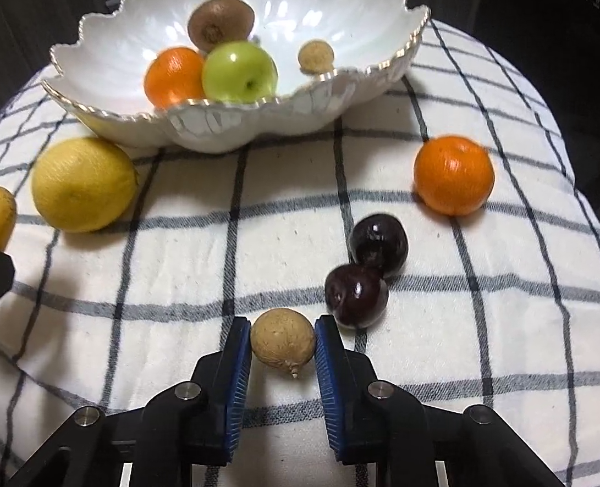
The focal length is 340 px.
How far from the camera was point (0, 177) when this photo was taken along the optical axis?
20.2cm

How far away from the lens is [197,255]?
16.9 centimetres

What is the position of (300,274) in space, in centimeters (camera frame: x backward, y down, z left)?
(-16.4, 1.5, 0.0)

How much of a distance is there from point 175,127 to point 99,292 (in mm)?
94

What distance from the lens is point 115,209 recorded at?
16.2 centimetres

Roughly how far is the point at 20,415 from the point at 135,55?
299 mm

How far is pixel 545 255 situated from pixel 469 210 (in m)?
0.062

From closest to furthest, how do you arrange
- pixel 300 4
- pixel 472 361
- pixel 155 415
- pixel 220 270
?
pixel 155 415, pixel 472 361, pixel 220 270, pixel 300 4

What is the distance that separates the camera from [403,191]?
0.620ft

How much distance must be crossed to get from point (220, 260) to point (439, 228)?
0.118 metres

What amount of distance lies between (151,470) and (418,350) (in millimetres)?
124

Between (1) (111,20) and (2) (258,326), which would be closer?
(2) (258,326)

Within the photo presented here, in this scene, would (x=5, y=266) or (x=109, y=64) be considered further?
(x=109, y=64)

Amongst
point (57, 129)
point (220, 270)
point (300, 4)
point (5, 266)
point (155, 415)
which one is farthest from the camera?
point (300, 4)

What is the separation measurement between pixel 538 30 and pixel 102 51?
28.10 inches

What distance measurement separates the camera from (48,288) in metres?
0.155

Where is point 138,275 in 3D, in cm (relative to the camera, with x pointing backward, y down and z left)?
(-16.2, 1.7, 8.4)

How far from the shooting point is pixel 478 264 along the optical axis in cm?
16.3

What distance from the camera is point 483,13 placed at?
61.2 cm

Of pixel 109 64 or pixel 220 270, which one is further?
pixel 109 64

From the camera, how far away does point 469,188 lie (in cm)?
15.6

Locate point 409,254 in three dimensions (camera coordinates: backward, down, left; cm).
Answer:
(-16.8, 0.6, -5.6)

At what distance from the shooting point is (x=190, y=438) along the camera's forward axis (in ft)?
0.203
